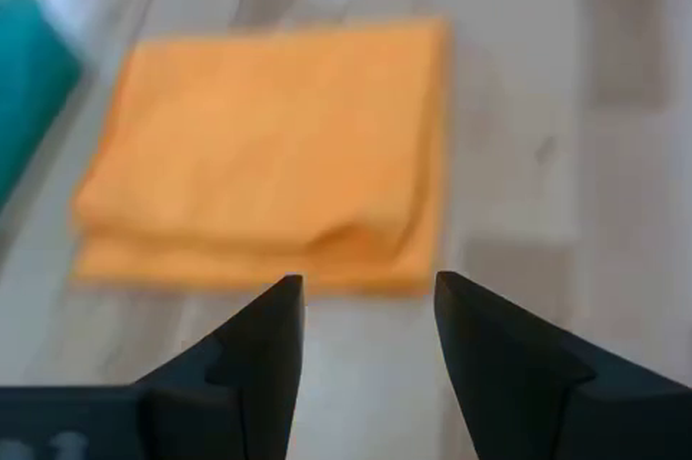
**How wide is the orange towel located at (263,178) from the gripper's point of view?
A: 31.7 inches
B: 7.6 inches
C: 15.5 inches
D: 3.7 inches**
B

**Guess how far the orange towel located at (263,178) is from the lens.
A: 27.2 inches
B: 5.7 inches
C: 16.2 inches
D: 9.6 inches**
D

